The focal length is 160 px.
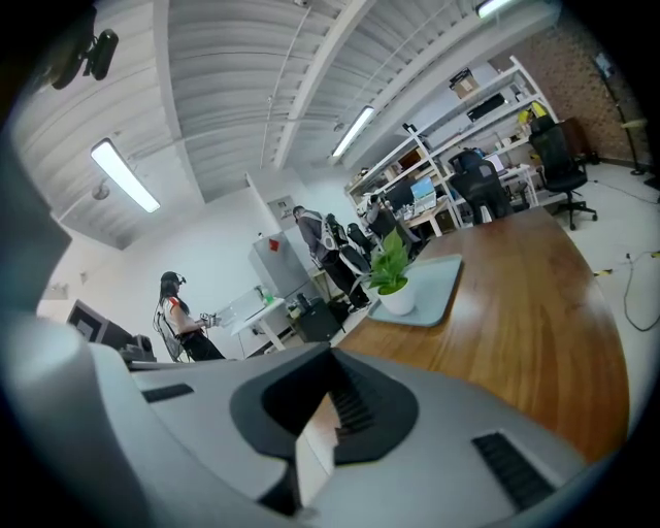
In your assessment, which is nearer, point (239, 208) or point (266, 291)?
point (266, 291)

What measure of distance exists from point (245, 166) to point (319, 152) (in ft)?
5.59

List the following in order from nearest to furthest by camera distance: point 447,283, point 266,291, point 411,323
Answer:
1. point 411,323
2. point 447,283
3. point 266,291

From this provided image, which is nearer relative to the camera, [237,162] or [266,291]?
[266,291]

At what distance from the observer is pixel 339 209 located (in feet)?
11.20

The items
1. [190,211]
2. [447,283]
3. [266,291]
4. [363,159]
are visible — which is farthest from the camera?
[363,159]

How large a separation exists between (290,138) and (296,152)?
79.2 centimetres

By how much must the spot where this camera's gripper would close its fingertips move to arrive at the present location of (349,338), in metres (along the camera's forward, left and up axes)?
(0.333, -0.066, -0.180)

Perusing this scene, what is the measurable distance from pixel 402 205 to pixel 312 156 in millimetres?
2335

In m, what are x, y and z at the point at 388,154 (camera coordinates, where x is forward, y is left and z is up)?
(3.809, -1.698, 3.119)

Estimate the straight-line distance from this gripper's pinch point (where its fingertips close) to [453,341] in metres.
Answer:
0.30

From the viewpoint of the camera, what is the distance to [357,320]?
6.184 ft

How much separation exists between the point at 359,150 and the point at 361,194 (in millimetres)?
1127

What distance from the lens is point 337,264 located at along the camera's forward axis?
74.78 inches

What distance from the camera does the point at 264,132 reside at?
184.4 cm

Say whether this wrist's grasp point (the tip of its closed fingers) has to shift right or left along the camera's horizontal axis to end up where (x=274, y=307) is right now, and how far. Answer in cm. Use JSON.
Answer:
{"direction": "left", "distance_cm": 54.5}

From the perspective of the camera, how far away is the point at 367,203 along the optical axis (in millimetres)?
1712

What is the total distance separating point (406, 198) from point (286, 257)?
2140 mm

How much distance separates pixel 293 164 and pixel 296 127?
4.345 ft

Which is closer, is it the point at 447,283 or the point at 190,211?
the point at 447,283

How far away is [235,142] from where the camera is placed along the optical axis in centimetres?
171.6

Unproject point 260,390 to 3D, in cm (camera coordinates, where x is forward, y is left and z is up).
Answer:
(6.4, 3.6, -6.8)

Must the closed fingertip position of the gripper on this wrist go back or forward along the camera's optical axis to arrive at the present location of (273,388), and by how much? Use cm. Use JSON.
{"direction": "back", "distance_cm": 3.8}

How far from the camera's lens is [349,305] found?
2.29 m

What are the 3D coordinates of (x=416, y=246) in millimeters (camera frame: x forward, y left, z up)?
(1793, -1084, 188)

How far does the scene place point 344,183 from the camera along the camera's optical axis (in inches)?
145.96

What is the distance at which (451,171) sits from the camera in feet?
6.33
